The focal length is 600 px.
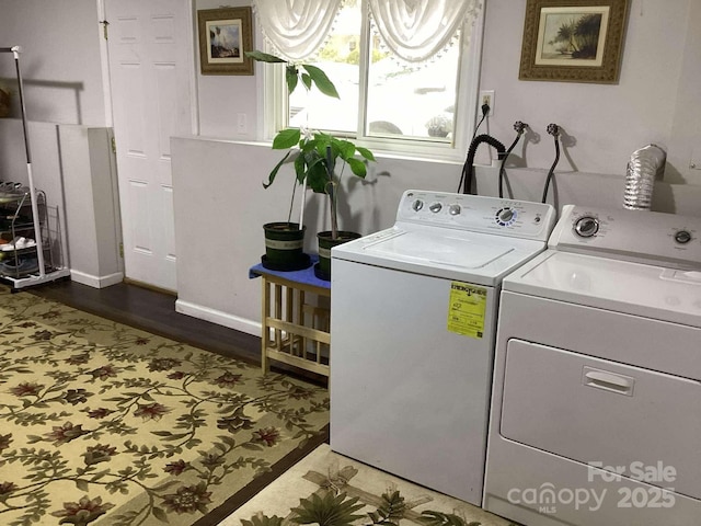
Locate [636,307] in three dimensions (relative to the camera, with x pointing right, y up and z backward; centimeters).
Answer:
(79, -12, -164)

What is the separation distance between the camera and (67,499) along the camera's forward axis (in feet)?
6.79

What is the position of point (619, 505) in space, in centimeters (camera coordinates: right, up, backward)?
(81, -74, -182)

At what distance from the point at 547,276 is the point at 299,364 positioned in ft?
4.64

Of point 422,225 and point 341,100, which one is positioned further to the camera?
point 341,100

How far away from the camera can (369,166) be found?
2867 mm

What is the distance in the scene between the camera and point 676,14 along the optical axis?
220 cm

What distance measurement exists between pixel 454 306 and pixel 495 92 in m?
1.13

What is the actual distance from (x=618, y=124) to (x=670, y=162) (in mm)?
251

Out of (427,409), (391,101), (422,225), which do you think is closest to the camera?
(427,409)

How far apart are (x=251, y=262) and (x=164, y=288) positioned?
107cm

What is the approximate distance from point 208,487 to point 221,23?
7.96ft

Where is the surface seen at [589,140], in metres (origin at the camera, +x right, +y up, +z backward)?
(0.97, 0.50, -2.44)

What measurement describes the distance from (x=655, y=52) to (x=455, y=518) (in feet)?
6.09

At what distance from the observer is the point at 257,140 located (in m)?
3.33

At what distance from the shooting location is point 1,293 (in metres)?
4.06

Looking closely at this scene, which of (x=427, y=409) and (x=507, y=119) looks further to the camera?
(x=507, y=119)

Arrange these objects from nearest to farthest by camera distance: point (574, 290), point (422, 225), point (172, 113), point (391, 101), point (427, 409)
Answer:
point (574, 290) → point (427, 409) → point (422, 225) → point (391, 101) → point (172, 113)

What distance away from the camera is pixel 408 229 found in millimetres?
2521

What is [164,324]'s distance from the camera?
3605 mm

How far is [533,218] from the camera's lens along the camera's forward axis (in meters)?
2.29

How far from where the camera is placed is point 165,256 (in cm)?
411

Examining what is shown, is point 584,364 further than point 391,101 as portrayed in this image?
No
